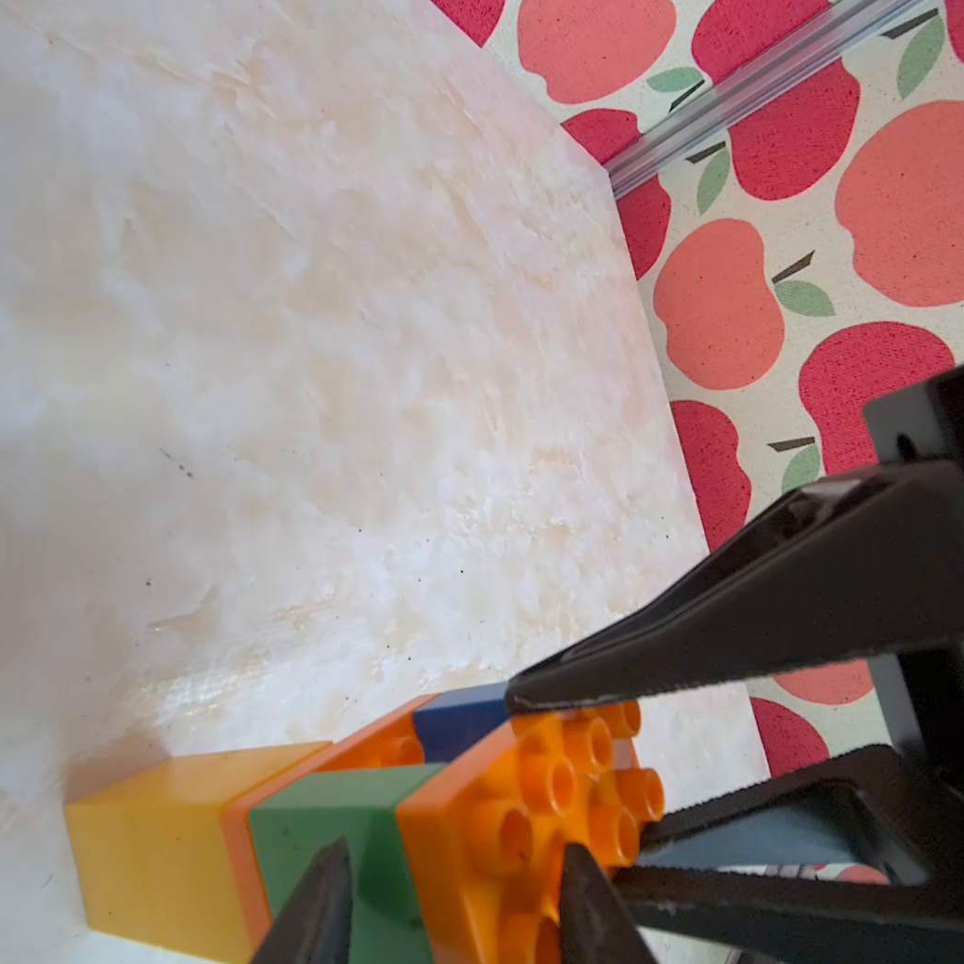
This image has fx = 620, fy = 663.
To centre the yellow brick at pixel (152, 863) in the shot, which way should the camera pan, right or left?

Left

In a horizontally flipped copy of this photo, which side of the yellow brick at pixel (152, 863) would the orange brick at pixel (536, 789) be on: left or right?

Left

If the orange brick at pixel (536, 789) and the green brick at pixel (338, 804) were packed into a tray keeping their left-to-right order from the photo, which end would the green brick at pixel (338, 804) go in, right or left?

Left

